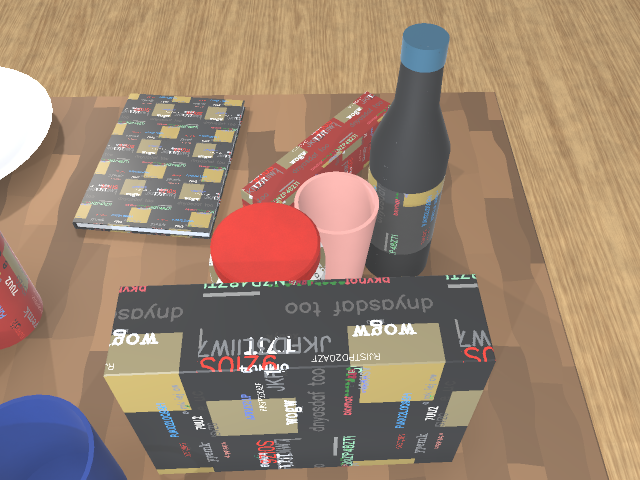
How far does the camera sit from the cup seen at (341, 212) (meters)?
0.540
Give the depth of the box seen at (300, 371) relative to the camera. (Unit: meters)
0.353
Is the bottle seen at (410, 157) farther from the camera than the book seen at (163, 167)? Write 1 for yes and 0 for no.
0
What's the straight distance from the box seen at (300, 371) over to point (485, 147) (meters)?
0.416
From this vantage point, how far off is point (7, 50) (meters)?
2.318
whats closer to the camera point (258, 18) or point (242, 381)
point (242, 381)
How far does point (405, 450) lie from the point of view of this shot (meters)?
0.451
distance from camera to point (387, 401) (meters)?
0.388
